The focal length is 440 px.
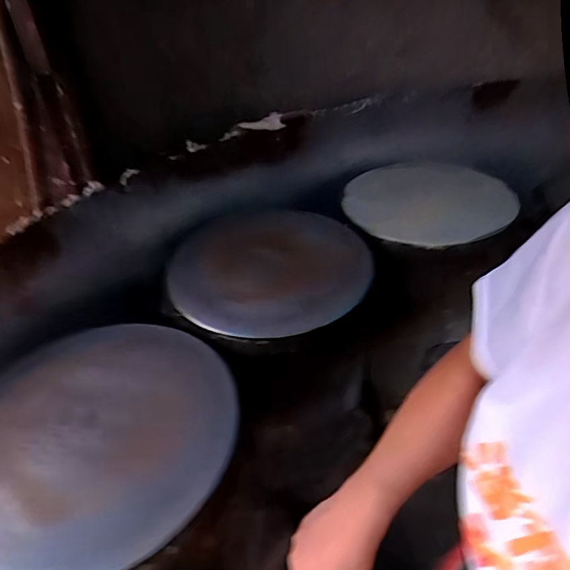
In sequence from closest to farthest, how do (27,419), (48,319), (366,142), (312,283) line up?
(27,419) < (312,283) < (48,319) < (366,142)

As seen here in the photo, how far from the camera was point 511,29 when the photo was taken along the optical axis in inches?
46.91

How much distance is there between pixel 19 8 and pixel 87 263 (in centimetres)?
45.9

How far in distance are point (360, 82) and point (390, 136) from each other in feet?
0.70

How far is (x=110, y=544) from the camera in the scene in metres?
0.46

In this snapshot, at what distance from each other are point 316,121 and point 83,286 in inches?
26.16

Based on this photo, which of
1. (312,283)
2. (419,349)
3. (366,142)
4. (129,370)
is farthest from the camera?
(366,142)

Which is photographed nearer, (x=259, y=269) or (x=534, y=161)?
(x=259, y=269)

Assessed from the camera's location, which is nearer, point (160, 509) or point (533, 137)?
point (160, 509)

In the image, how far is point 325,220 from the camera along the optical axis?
95.1 cm

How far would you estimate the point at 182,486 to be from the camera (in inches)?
20.09

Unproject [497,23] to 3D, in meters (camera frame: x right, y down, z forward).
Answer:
(0.573, -0.707, 1.185)

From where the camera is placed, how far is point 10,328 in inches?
31.41

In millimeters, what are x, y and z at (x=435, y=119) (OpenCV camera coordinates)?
(420, -459, 1221)

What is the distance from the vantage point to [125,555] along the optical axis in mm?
448

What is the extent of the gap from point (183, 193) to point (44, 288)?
33.4 cm

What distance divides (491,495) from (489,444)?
0.107ft

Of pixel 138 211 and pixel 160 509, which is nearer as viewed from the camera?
pixel 160 509

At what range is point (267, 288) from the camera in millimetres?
751

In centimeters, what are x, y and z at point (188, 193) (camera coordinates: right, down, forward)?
(-21.0, -19.9, 95.7)

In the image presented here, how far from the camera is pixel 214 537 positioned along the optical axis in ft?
1.82

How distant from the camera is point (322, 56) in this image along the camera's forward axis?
1.13 meters

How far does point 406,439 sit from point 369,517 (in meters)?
0.08
